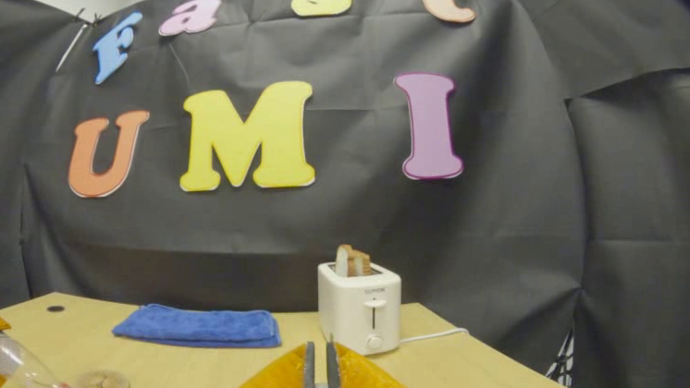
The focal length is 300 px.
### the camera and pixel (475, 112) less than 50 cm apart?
nope

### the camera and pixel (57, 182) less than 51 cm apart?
nope

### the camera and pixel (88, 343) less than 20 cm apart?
nope

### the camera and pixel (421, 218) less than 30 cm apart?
nope

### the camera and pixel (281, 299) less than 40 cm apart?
nope

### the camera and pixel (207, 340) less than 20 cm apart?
nope

